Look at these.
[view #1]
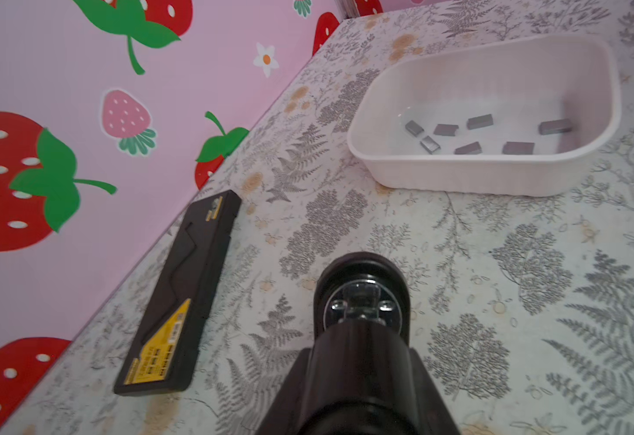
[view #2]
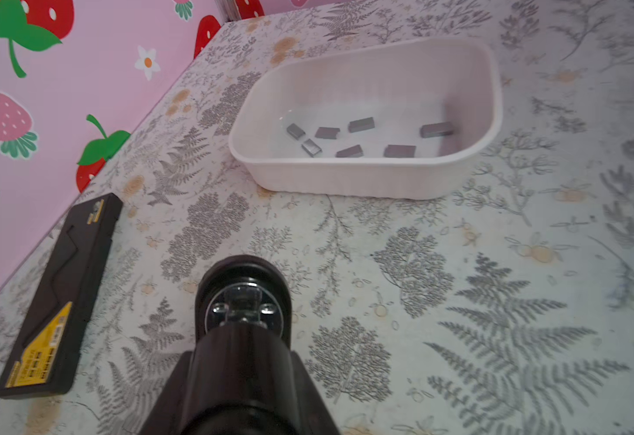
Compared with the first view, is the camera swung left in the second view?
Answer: no
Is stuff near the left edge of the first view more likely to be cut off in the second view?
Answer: yes
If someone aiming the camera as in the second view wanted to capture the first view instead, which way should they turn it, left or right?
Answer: left
